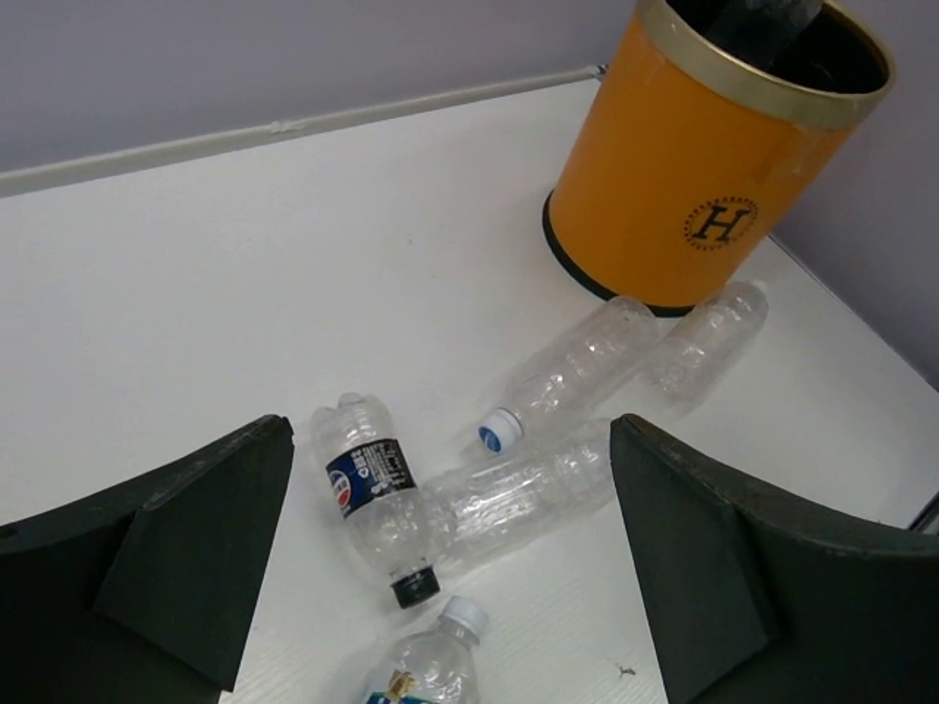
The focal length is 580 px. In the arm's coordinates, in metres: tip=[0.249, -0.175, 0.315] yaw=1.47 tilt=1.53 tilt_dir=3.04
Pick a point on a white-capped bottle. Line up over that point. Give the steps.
White-capped bottle: pixel (565, 380)
Where the gripper would land: (372, 644)
Gap right in the picture ≈ 0.157 m
Gap up in the picture ≈ 0.234 m
Picture right, in the arm's axes = (cos(yaw), sin(yaw)) = (cos(1.47), sin(1.47)) = (0.101, 0.995)
Picture up, in the arm's axes = (-sin(yaw), cos(yaw)) = (-0.995, 0.101)
Move = gap right * picture right + gap up * picture up = 0.157 * (0.101, 0.995) + 0.234 * (-0.995, 0.101) = (-0.217, 0.180) m
New position = tip + move = (0.249, -0.175) + (-0.217, 0.180) = (0.032, 0.005) m
Length of the move = sqrt((-0.217)^2 + 0.180^2) = 0.282 m
Lined up to begin with (within 0.02 m)? 0.282 >= 0.02, so no
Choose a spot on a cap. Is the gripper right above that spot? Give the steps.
Cap: pixel (501, 431)
Where the gripper would land: (372, 644)
Gap right in the picture ≈ 0.084 m
Gap up in the picture ≈ 0.151 m
Picture right, in the arm's axes = (cos(yaw), sin(yaw)) = (cos(1.47), sin(1.47)) = (0.101, 0.995)
Picture up, in the arm's axes = (-sin(yaw), cos(yaw)) = (-0.995, 0.101)
Move = gap right * picture right + gap up * picture up = 0.084 * (0.101, 0.995) + 0.151 * (-0.995, 0.101) = (-0.142, 0.099) m
New position = tip + move = (0.249, -0.175) + (-0.142, 0.099) = (0.107, -0.076) m
Length of the move = sqrt((-0.142)^2 + 0.099^2) = 0.173 m
Lined up (within 0.02 m)? 0.173 >= 0.02, so no
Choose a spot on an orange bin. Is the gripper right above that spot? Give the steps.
Orange bin: pixel (699, 145)
Where the gripper would land: (372, 644)
Gap right in the picture ≈ 0.216 m
Gap up in the picture ≈ 0.346 m
Picture right, in the arm's axes = (cos(yaw), sin(yaw)) = (cos(1.47), sin(1.47)) = (0.101, 0.995)
Picture up, in the arm's axes = (-sin(yaw), cos(yaw)) = (-0.995, 0.101)
Move = gap right * picture right + gap up * picture up = 0.216 * (0.101, 0.995) + 0.346 * (-0.995, 0.101) = (-0.322, 0.250) m
New position = tip + move = (0.249, -0.175) + (-0.322, 0.250) = (-0.073, 0.075) m
Length of the move = sqrt((-0.322)^2 + 0.250^2) = 0.408 m
Lined up (within 0.02 m)? 0.408 >= 0.02, so no
